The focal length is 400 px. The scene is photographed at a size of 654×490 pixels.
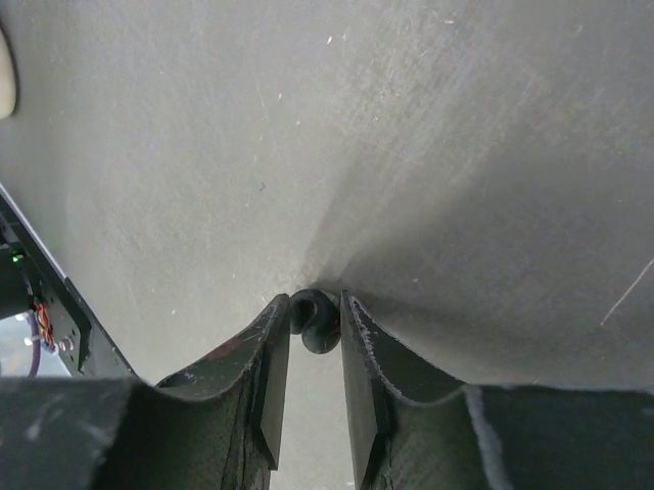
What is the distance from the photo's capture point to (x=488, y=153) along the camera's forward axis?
0.107 meters

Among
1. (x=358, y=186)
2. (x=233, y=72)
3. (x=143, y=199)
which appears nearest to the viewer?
(x=358, y=186)

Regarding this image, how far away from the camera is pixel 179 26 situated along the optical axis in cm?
16.8

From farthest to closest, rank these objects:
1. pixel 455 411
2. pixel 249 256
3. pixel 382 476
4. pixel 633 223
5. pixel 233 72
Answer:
1. pixel 249 256
2. pixel 233 72
3. pixel 633 223
4. pixel 382 476
5. pixel 455 411

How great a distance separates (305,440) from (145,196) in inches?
6.13

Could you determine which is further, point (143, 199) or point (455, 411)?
point (143, 199)

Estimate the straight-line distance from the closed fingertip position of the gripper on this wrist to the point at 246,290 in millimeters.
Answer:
53

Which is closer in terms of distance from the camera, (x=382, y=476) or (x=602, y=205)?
(x=382, y=476)

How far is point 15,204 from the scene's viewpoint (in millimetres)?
376

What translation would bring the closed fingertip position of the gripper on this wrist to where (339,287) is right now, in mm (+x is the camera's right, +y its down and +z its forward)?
(9, -5, 4)

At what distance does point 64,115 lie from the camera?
259mm

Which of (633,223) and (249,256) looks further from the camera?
(249,256)

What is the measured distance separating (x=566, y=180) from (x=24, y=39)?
33.4 cm

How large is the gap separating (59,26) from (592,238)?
28.7cm

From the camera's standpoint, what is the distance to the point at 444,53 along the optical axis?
0.107m

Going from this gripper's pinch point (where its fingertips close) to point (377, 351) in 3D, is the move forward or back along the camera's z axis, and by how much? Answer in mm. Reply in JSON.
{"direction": "back", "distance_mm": 57}

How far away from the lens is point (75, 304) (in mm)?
341

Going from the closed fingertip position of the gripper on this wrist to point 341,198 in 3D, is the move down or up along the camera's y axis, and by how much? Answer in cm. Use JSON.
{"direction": "up", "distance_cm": 3.8}

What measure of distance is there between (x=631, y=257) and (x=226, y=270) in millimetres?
158

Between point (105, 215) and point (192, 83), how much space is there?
13.5cm

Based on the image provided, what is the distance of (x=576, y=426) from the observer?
3.2 centimetres

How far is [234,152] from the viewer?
168 millimetres

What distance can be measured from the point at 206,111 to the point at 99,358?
274 mm

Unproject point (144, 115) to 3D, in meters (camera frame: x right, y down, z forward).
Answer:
(-0.093, -0.067, 0.202)

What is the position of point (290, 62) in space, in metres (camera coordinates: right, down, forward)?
(-0.013, -0.064, 0.138)

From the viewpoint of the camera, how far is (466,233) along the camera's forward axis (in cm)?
11.7

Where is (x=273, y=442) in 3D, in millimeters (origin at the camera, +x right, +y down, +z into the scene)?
(-13, 48, 99)
